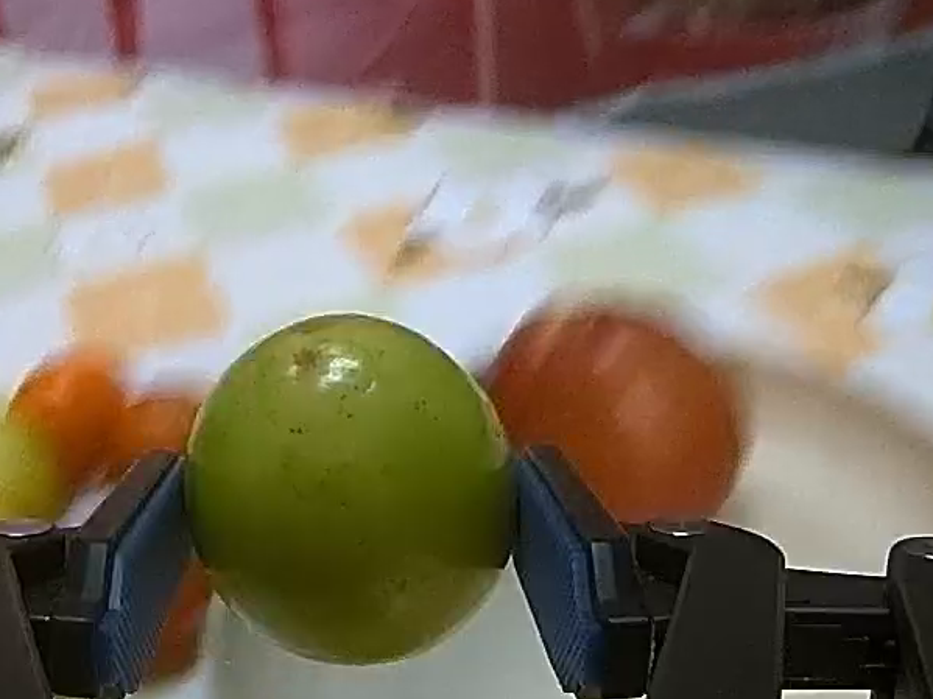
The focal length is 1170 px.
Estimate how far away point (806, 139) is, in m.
1.228
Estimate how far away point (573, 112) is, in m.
1.137
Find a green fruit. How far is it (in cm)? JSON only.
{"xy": [348, 460], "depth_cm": 12.0}
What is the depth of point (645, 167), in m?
0.469
